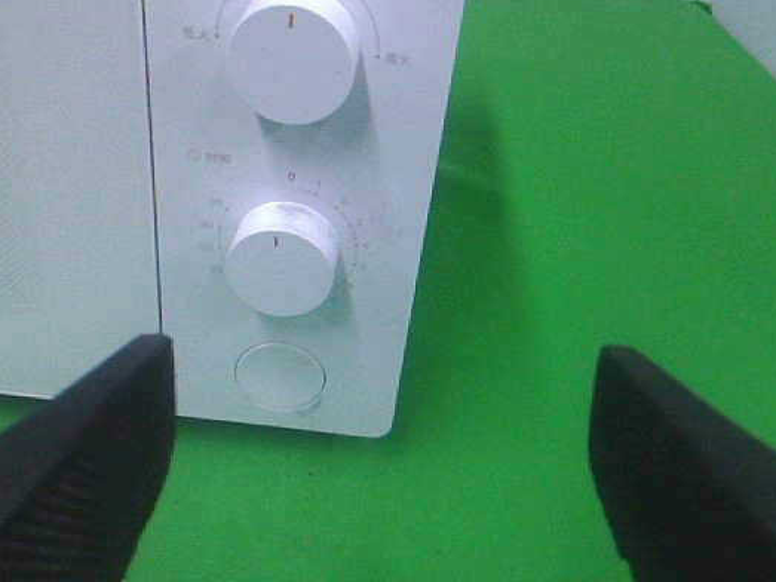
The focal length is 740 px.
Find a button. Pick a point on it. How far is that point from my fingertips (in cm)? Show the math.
Where the fingertips would meet: pixel (394, 391), depth ≈ 12.0 cm
Button: pixel (279, 374), depth ≈ 28.5 cm
Ahead = object depth − fingertip depth = 28.5 − 12.0 = 16.5 cm
Right of the fingertips ≈ -4.4 cm
Down from the fingertips ≈ 3.6 cm
Distance = √(ahead² + right² + down²) = √(16.5² + (-4.4)² + 3.6²) = 17.5 cm
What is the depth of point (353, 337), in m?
0.28
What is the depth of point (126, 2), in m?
0.22
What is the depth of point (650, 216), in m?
0.51
